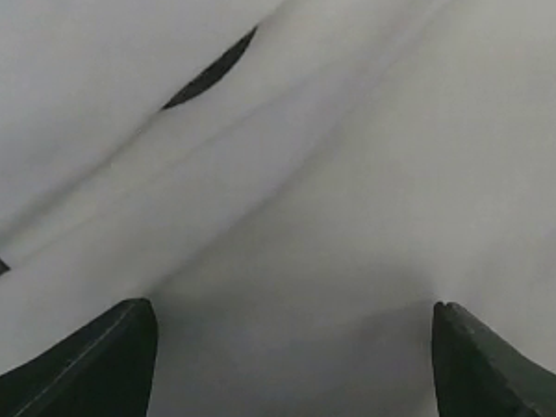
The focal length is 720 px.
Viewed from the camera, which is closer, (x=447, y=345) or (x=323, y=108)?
(x=447, y=345)

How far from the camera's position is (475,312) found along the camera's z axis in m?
0.16

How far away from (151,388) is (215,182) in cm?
4.3

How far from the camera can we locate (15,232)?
152mm

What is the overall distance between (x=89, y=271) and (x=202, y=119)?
0.04 metres

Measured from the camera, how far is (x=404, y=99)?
6.03 inches

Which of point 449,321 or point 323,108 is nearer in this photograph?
point 449,321

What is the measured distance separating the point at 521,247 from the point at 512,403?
2.93 inches

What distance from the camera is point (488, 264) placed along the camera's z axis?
0.522ft

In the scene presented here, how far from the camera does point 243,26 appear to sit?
0.479ft

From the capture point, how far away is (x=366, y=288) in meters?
0.16

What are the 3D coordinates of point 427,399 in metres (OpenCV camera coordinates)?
(0.035, 0.044, 0.165)

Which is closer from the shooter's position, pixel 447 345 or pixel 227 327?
pixel 447 345

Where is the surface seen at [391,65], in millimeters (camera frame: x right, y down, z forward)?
(24, -30, 150)

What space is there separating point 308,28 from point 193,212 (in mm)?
44

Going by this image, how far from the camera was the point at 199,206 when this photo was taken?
0.494 feet

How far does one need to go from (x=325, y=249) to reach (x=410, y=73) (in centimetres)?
4.2

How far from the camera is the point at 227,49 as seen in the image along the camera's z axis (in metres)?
0.15

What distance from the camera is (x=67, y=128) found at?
14.6cm

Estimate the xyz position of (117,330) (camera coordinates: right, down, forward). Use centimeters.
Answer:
(-2.7, 2.1, 12.6)

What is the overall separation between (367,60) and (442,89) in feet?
0.06
